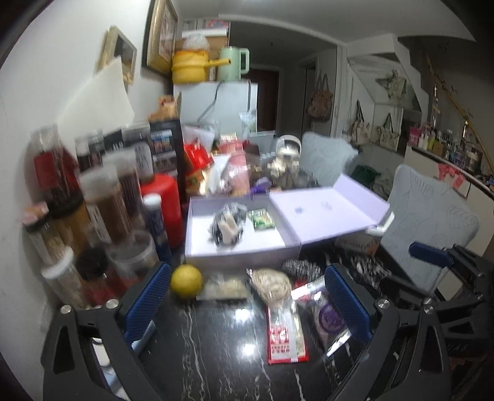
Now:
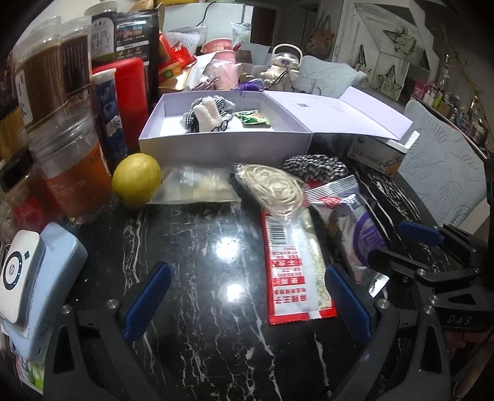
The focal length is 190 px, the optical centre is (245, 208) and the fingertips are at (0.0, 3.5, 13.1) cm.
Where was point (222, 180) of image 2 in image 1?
[241, 283]
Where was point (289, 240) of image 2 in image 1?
[281, 319]
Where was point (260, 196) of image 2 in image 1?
[264, 295]
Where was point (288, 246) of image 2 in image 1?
[280, 323]
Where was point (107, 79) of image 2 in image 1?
[157, 208]
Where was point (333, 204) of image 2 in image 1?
[307, 299]
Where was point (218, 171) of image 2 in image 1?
[238, 277]
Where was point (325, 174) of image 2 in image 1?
[307, 275]
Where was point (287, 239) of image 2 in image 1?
[280, 319]
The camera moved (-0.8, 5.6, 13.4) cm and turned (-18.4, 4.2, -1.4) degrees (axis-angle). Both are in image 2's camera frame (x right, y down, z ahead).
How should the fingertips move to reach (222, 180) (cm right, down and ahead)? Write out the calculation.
Match in image 1: (241, 283)
Lens distortion: too large to triangulate
Depth by eye ≈ 19.4 cm
Right of the camera = (x - centre x) * depth / focal length = (222 - 245) * 19.4 / 190 = -2.3 cm
Down from the camera = (y - centre y) * depth / focal length = (180 - 208) * 19.4 / 190 = -2.9 cm
Offset = (right, down, depth) - fingertips = (-2.3, -2.9, 19.4) - (0.0, 3.5, 13.1) = (-2.3, -6.4, 6.3) cm
Is that point where the fingertips would close? no
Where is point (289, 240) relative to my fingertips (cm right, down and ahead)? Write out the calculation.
Match in image 1: (281, 319)
Lens distortion: too large to triangulate
Depth by eye ≈ 17.2 cm
Right of the camera ≈ 4.1 cm
Down from the camera ≈ 3.0 cm
Offset = (right, down, depth) - fingertips = (4.1, 3.0, 17.2) - (0.0, 3.5, 13.1) = (4.1, -0.5, 4.1) cm
Is that point where the fingertips would close? no
